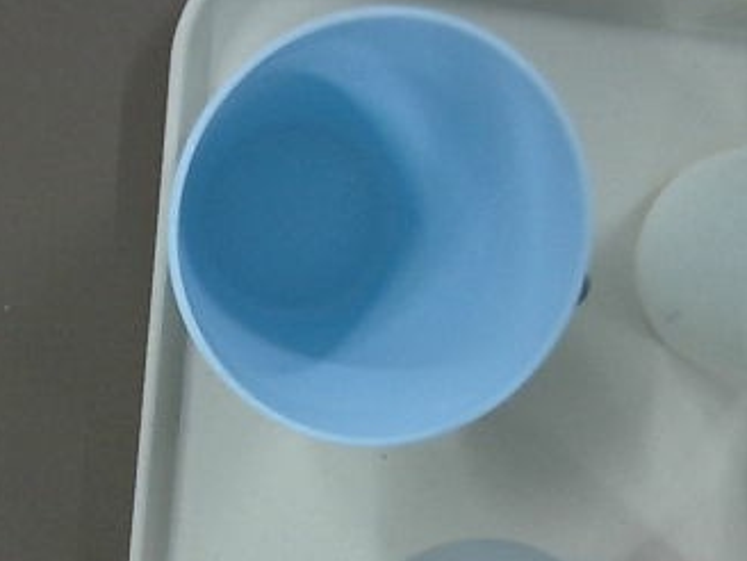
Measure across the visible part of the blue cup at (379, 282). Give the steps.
Actual span: about 7.6 cm
Edges: (379, 7), (379, 443)
Apparent span = 443 - 7 = 436 px
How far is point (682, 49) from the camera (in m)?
0.280
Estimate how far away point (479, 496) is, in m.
0.287
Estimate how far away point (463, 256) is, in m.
0.234
